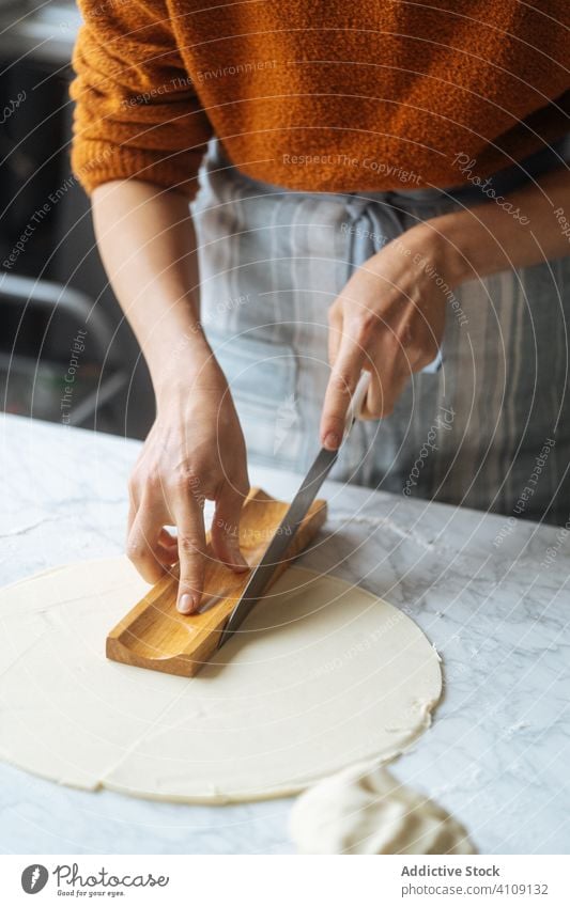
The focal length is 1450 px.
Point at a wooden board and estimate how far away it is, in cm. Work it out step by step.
Position in the image: (226, 587)
Edges: (125, 663), (324, 501)
Span in pixels = √((324 - 125)² + (663 - 501)²) = 257 px
Actual span ≈ 18.1 cm
Depth = focal length × actual span / span in pixels = 1450 × 18.1 / 257 = 102.1 cm
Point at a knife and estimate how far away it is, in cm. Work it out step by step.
Position in the image: (293, 519)
Edges: (218, 647), (368, 372)
Span in pixels = √((368 - 218)² + (647 - 372)²) = 313 px
Actual span ≈ 23.9 cm
Depth = focal length × actual span / span in pixels = 1450 × 23.9 / 313 = 110.7 cm
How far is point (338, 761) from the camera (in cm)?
93.9
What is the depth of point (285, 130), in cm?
115.3
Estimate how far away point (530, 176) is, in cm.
118.4
